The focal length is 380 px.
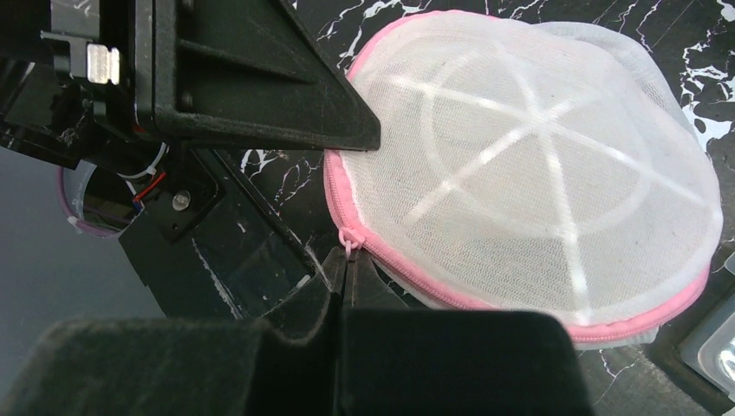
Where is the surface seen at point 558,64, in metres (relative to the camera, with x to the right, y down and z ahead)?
(0.081, -0.062, 0.158)

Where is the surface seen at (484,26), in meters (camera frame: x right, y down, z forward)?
(0.054, -0.085, 0.171)

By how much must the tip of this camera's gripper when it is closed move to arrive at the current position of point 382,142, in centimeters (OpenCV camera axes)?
(1.4, -4.6, 0.4)

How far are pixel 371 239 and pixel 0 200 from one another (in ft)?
1.723

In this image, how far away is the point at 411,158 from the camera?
14.8cm

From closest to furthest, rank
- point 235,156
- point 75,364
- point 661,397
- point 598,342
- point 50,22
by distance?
point 75,364 → point 50,22 → point 598,342 → point 661,397 → point 235,156

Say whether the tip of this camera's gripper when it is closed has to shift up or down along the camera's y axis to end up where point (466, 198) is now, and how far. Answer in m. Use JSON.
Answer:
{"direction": "up", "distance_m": 0.023}

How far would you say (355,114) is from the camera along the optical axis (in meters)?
0.148

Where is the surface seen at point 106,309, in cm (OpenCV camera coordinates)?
(-24.0, 9.0, 34.1)

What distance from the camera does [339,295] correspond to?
10.6cm

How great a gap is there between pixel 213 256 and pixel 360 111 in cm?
22.8

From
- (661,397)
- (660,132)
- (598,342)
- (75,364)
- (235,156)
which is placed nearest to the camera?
(75,364)

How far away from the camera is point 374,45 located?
0.168 meters

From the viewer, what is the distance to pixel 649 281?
0.441ft

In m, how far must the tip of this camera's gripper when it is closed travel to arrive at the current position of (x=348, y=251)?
0.015

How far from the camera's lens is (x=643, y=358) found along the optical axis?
20.8 centimetres

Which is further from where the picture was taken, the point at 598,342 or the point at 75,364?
the point at 598,342

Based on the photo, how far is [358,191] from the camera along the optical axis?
0.145 metres

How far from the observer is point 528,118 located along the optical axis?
0.478ft

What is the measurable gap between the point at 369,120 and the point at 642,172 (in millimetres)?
108

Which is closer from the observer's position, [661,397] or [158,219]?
[661,397]

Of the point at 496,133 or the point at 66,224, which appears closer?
the point at 496,133

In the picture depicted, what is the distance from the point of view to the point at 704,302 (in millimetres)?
205

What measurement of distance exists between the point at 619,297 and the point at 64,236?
476mm

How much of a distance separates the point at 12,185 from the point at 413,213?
0.525 meters

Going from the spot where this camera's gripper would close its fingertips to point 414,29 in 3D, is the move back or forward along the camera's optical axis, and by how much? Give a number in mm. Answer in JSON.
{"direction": "forward", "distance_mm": 22}

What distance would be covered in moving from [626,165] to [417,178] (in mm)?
80
